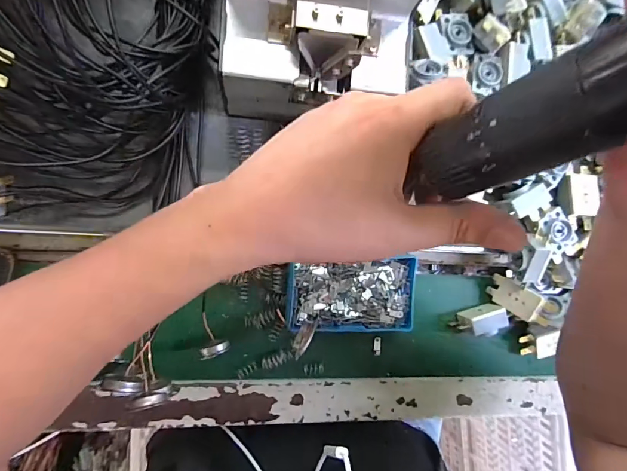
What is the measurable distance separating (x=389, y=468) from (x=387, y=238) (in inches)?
11.02

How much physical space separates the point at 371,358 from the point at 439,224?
237mm

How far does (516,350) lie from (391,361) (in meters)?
0.129

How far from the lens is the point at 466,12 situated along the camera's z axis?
344 millimetres

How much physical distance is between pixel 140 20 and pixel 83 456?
2.694 feet

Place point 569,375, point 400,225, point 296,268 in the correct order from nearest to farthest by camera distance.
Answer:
point 400,225 → point 569,375 → point 296,268

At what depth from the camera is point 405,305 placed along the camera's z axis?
1.182ft

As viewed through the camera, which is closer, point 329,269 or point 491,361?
point 329,269

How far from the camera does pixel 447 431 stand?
90.4 centimetres

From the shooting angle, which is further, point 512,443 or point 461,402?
point 512,443

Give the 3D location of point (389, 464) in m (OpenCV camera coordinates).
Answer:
(0.070, 0.210, 0.361)

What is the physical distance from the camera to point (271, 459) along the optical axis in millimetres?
360

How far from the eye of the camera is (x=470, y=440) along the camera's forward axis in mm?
835

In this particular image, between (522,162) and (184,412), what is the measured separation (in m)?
0.330

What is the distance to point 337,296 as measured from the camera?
356mm

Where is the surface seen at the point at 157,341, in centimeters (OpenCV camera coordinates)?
(-13.4, 9.1, 33.6)

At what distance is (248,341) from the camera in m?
0.354

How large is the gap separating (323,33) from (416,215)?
0.136 metres

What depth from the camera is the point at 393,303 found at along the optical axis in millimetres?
359

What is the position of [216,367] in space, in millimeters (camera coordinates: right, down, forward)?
(-86, 117, 348)

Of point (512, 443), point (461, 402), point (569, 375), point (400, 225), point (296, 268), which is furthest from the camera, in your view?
point (512, 443)

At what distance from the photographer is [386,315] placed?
356 mm

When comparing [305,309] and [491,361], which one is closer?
[305,309]
